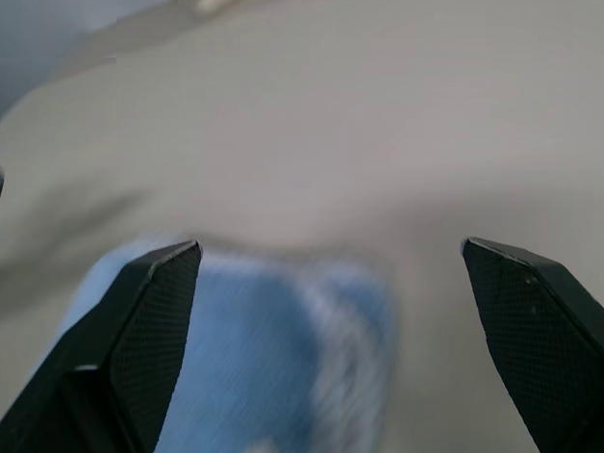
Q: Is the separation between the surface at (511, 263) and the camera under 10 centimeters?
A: Yes.
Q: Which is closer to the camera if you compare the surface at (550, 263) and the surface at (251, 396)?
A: The surface at (550, 263).
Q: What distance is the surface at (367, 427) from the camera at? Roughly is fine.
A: 12 centimeters.
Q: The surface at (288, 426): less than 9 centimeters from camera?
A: No.
